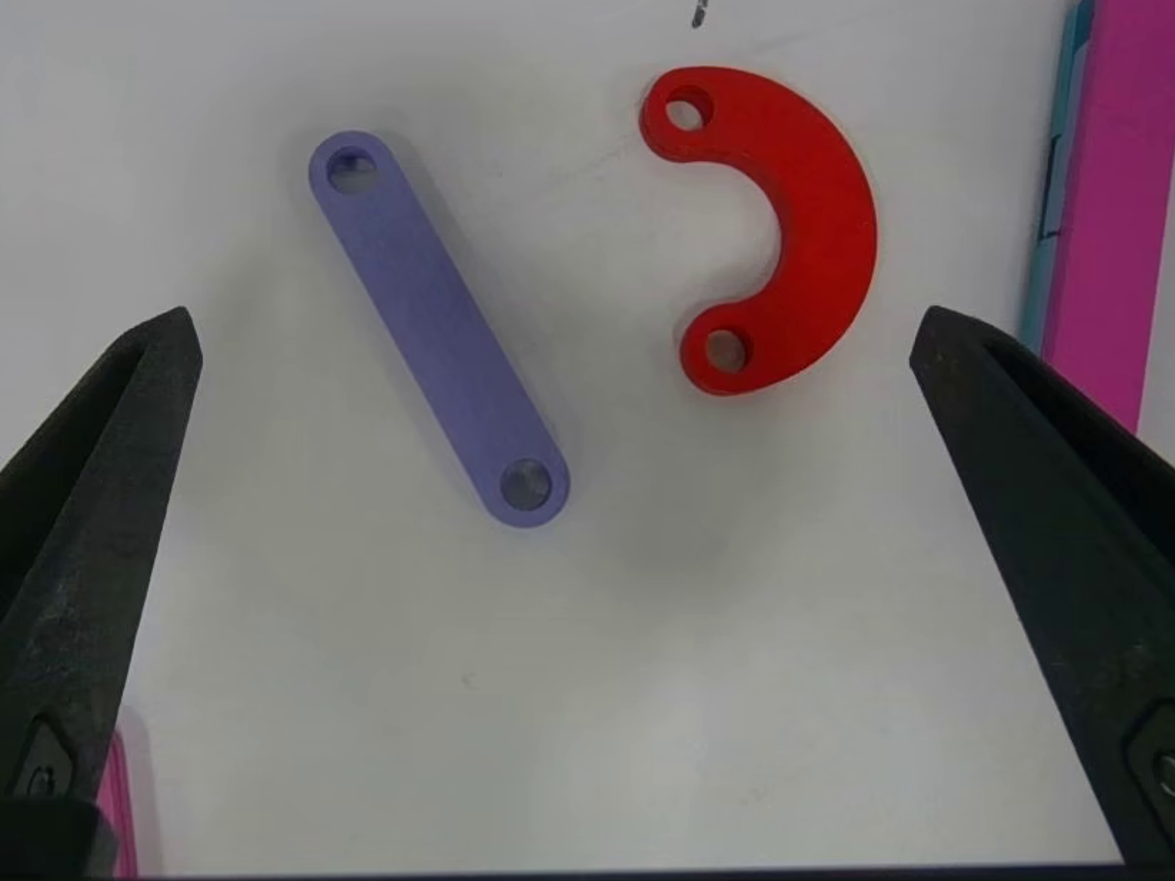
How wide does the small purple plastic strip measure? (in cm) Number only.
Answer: 1.8
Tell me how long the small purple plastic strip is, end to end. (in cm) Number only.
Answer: 8.8
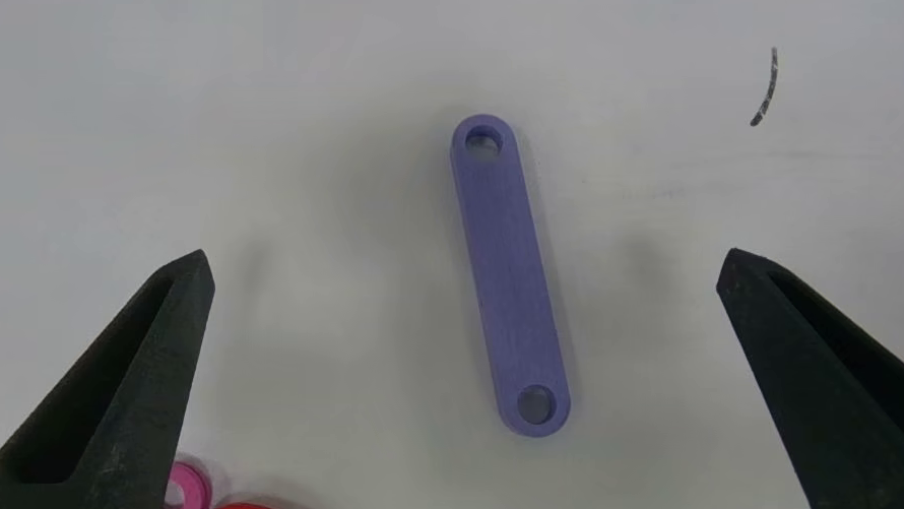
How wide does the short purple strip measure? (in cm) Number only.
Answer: 1.9
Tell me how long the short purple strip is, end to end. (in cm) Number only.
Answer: 8.8
